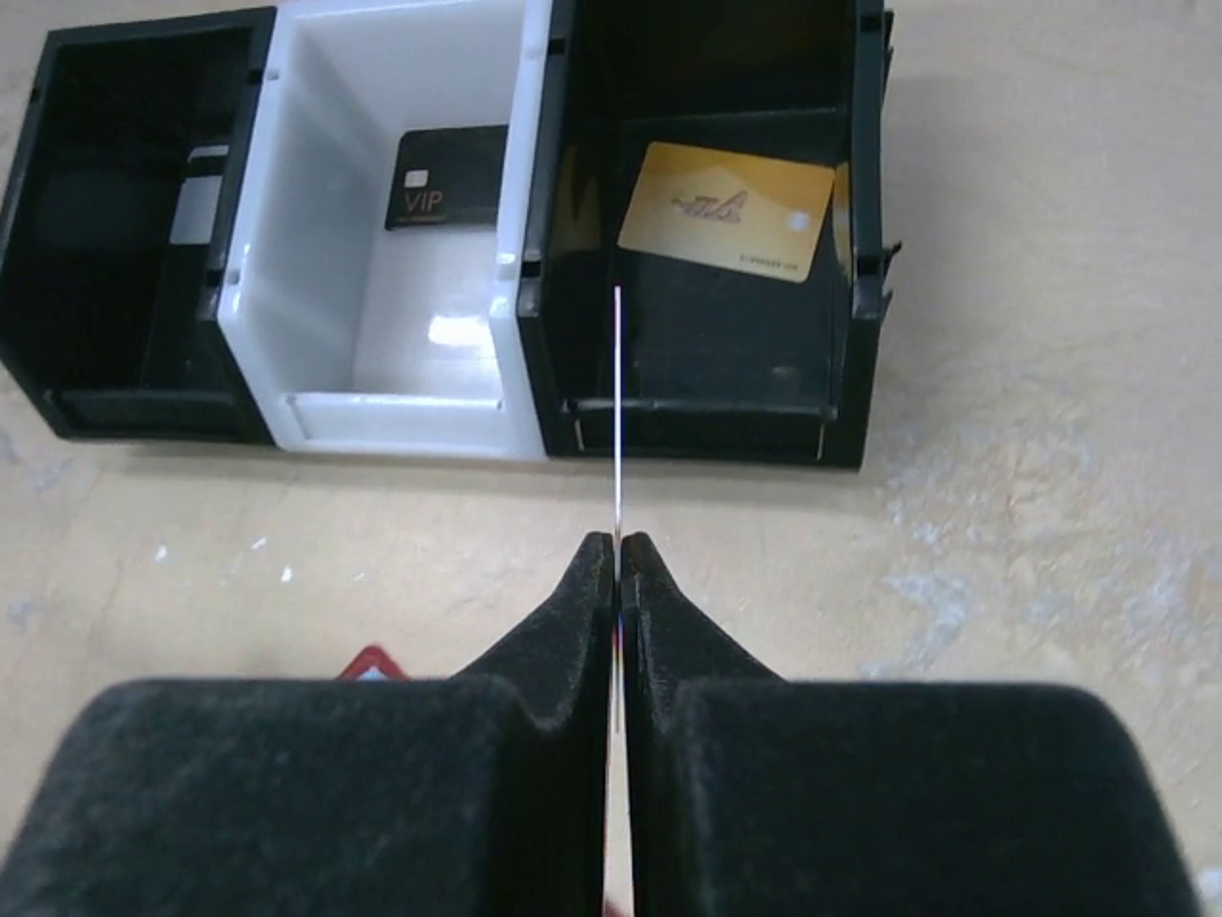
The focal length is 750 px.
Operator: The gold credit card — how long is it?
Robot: 85mm
